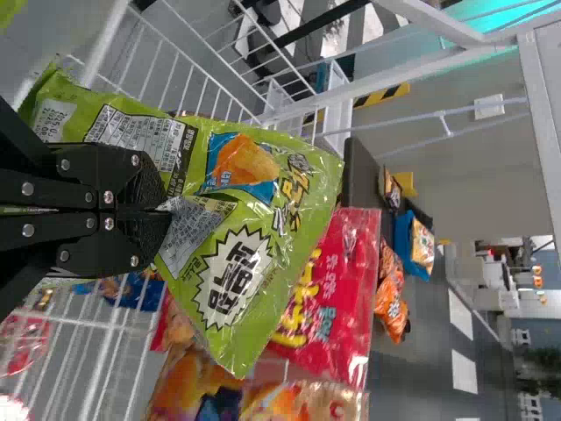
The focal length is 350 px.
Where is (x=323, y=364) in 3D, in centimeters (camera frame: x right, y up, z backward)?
(3.6, -14.1, -31.1)

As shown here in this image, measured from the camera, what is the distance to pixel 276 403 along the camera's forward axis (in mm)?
292

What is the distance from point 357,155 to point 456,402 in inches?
202.60

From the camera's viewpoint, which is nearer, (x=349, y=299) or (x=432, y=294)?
(x=349, y=299)

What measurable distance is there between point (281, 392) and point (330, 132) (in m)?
1.53

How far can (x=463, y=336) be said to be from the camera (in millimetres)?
5927

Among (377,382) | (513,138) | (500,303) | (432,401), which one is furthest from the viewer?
(500,303)

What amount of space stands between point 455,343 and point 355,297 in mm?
6108

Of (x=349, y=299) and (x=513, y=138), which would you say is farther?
(x=513, y=138)

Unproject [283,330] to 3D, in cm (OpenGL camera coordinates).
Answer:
(-0.1, -11.1, -31.3)

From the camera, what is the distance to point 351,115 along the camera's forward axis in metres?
2.02

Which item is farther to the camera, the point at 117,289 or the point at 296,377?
the point at 117,289

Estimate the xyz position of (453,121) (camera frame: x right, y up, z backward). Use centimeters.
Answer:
(82.4, 42.5, -167.3)

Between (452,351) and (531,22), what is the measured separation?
5879 millimetres

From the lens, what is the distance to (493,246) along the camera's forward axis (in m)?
7.79

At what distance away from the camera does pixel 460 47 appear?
39.0 centimetres

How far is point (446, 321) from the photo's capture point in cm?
524.6

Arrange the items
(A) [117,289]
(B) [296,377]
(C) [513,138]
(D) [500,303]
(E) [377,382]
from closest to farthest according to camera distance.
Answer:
(B) [296,377], (A) [117,289], (C) [513,138], (E) [377,382], (D) [500,303]

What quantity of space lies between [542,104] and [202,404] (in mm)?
406

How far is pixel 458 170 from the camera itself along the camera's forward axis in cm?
160.4

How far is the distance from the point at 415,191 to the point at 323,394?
1.56 metres

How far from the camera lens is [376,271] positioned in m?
0.36

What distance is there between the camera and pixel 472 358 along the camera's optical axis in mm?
6156
